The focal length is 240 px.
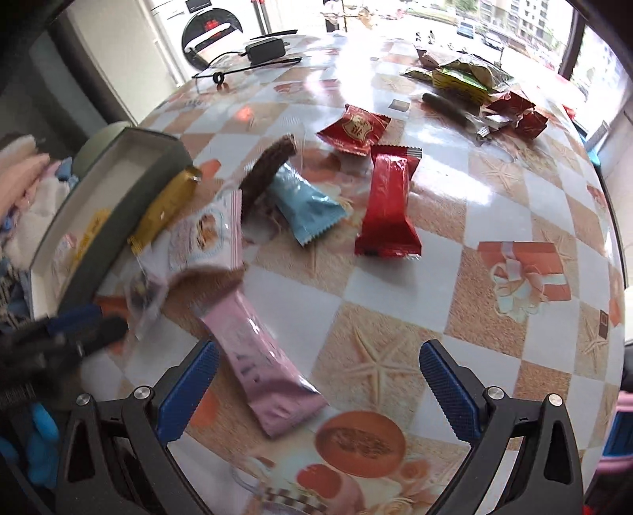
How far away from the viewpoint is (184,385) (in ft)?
0.241

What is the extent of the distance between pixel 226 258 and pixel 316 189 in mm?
74

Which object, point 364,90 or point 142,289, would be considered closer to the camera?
point 142,289

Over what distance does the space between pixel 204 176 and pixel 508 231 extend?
0.268 metres

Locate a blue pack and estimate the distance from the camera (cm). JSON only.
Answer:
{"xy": [304, 204], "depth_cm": 15.6}

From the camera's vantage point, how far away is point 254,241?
167 mm

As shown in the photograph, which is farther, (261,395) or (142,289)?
(142,289)

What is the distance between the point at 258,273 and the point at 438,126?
22.1 centimetres

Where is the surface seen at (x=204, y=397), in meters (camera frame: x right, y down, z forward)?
(-0.073, 0.081, 0.129)

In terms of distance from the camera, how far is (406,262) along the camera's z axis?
0.147m

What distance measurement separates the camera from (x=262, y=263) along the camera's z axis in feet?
0.524

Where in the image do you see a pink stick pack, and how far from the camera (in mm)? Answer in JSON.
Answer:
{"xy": [257, 361], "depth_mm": 124}

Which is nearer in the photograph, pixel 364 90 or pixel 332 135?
pixel 332 135

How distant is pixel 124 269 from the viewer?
177 millimetres

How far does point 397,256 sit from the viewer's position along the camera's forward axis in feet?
0.454

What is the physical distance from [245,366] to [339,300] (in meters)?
0.066

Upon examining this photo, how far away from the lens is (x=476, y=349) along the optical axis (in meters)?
0.122

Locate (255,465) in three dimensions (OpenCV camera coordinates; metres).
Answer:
(-0.038, 0.116, 0.109)

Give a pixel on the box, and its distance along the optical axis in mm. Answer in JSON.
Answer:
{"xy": [115, 209], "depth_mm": 158}

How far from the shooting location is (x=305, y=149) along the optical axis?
0.644 feet
